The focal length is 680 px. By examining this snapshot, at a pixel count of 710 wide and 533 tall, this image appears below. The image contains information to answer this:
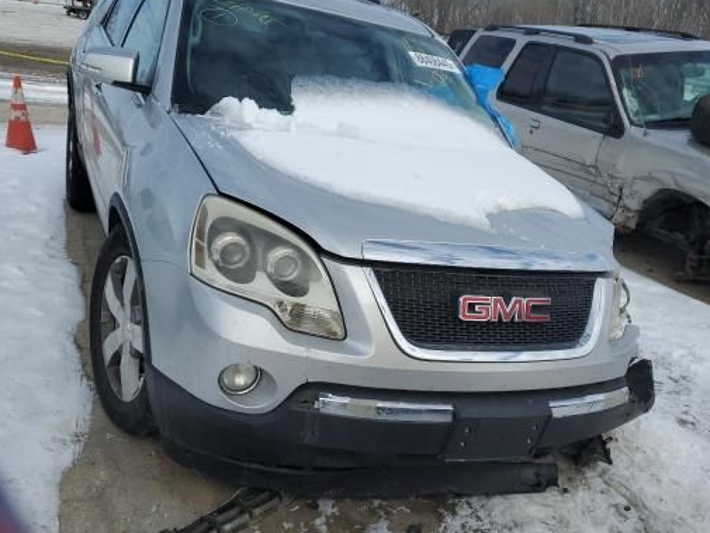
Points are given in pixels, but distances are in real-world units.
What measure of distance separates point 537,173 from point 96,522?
2.21 meters

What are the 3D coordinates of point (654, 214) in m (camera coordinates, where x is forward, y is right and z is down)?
(5.48, 2.40, -0.42)

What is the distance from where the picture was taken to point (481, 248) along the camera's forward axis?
214 centimetres

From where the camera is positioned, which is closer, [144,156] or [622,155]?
[144,156]

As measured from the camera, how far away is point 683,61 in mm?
5891

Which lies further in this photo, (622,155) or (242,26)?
(622,155)

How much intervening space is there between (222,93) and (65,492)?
5.35 feet

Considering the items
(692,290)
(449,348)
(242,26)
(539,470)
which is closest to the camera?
(449,348)

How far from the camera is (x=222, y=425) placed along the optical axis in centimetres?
202

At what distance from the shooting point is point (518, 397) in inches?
85.7

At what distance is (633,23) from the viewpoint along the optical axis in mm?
45927

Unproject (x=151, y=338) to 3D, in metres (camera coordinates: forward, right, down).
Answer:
(2.13, -0.64, 0.22)

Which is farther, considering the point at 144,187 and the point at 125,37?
the point at 125,37

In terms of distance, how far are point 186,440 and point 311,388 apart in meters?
0.45

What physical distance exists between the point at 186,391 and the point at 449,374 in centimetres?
79

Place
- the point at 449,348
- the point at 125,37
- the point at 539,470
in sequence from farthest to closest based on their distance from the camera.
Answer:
the point at 125,37
the point at 539,470
the point at 449,348

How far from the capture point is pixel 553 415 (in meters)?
2.19

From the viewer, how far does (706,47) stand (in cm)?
614

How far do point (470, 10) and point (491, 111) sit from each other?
62.7 metres

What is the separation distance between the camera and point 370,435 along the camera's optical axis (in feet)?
6.58

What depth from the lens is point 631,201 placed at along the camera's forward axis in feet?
17.8

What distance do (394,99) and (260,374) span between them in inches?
69.1

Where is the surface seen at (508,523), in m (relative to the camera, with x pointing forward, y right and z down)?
(2.46, 0.55, 0.93)
